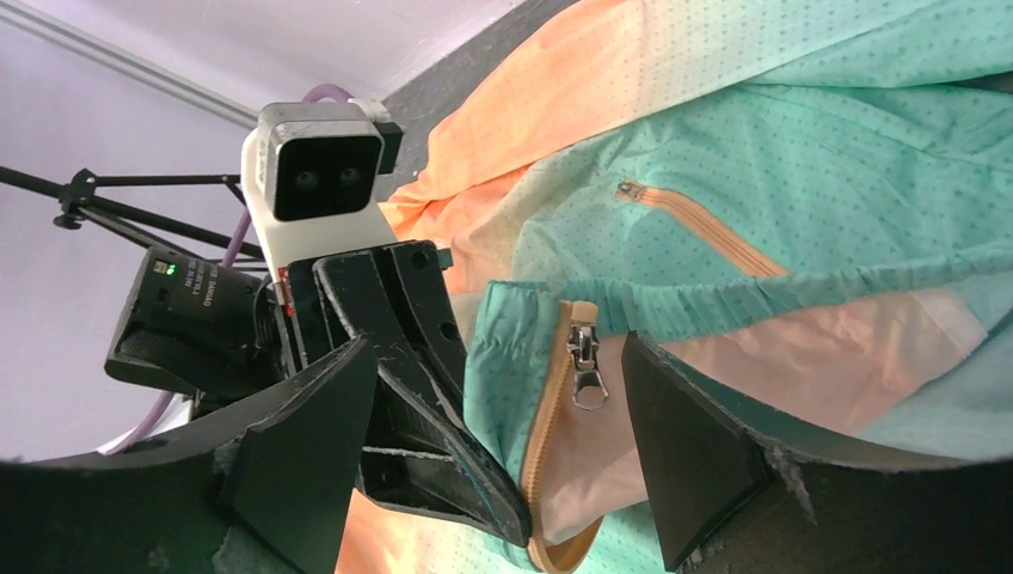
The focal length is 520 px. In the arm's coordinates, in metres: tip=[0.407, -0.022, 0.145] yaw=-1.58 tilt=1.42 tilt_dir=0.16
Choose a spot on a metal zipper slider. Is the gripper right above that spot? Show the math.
Metal zipper slider: pixel (587, 360)
Spot straight below the gripper: (559, 365)
Error right in the image ≈ 0.007 m
Error up in the image ≈ 0.001 m
Image right, in the arm's axes = (cos(yaw), sin(yaw)) = (cos(-1.58), sin(-1.58)) = (-0.009, -1.000)
Image up, in the arm's axes = (-sin(yaw), cos(yaw)) = (1.000, -0.009)
Move = error right × image right + error up × image up = 0.007 × (-0.009, -1.000) + 0.001 × (1.000, -0.009) = (0.001, -0.007) m
Target = tip + move = (0.407, -0.022) + (0.001, -0.007) = (0.408, -0.029) m
Distance to move = √(0.001² + (-0.007)²) = 0.007 m
Lined up (within 0.02 m)? 0.007 < 0.02, so yes
